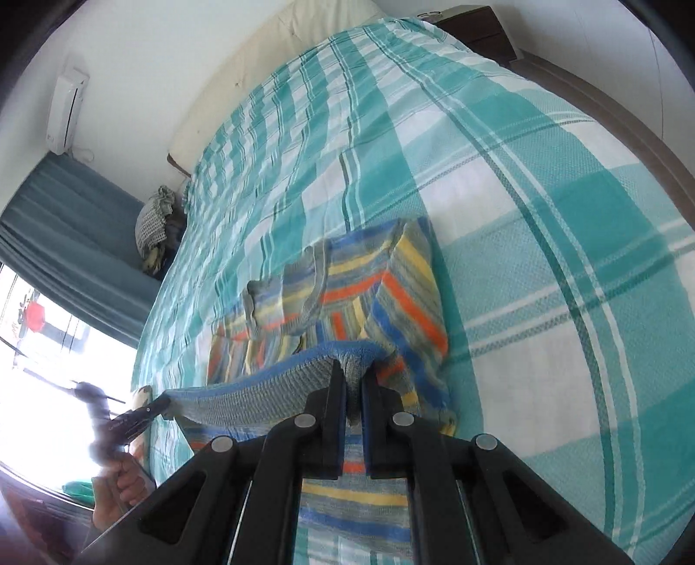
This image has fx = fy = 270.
[INFO] measured depth of the surface at (422, 274): 19.1 centimeters
[INFO] range the surface at (142, 317) to the surface at (489, 88): 246.1 centimeters
[INFO] depth of the surface at (493, 257): 17.5 centimeters
[INFO] the surface at (261, 114)/the surface at (478, 151) closer to camera: the surface at (478, 151)
[INFO] depth of the surface at (142, 317): 172.9 centimeters
